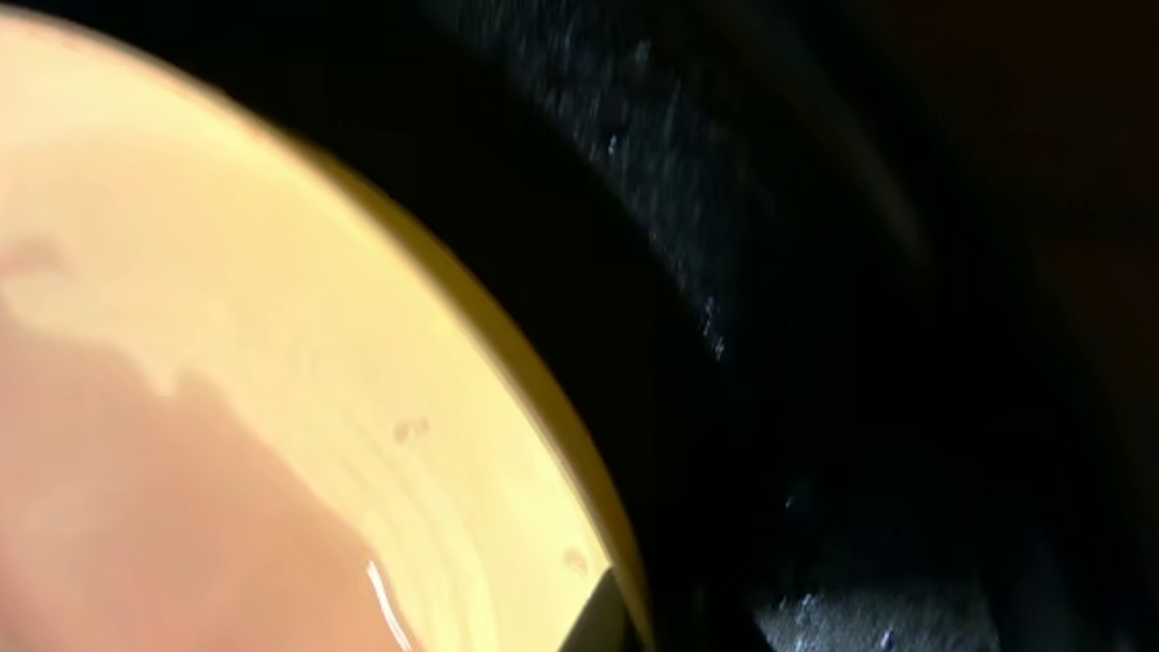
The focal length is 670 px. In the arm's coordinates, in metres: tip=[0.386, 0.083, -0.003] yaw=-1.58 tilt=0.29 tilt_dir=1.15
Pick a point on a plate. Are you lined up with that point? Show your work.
Plate: pixel (244, 415)
Going straight down, the gripper lands at: (650, 604)
Gap right in the picture ≈ -0.068 m
Gap up in the picture ≈ 0.022 m
Picture right, in the arm's axes = (cos(yaw), sin(yaw)) = (cos(-1.58), sin(-1.58)) = (-0.009, -1.000)
Picture up, in the arm's axes = (-sin(yaw), cos(yaw)) = (1.000, -0.009)
Move = gap right × picture right + gap up × picture up = -0.068 × (-0.009, -1.000) + 0.022 × (1.000, -0.009) = (0.023, 0.068) m
Target = tip + move = (0.386, 0.083) + (0.023, 0.068) = (0.409, 0.151) m
Distance to move = √(0.023² + 0.068²) = 0.072 m
Lined up (within 0.02 m)? 0.072 ≥ 0.02, so no
